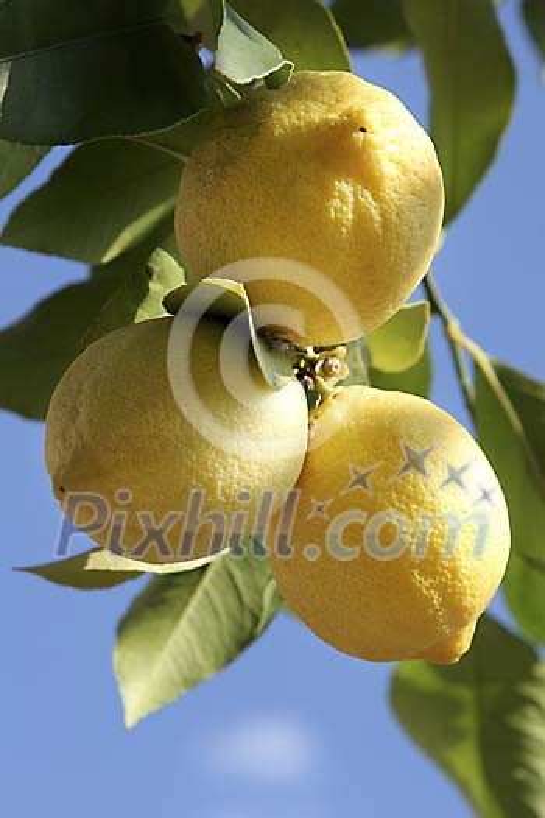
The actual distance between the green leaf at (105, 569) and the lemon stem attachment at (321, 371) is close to 99 millimeters.
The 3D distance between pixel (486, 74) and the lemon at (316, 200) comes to 232 millimeters.
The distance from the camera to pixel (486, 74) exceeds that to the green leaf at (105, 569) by 101 millimeters.
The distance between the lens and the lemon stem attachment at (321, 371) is 499 millimeters.
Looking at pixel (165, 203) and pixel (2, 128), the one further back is pixel (165, 203).
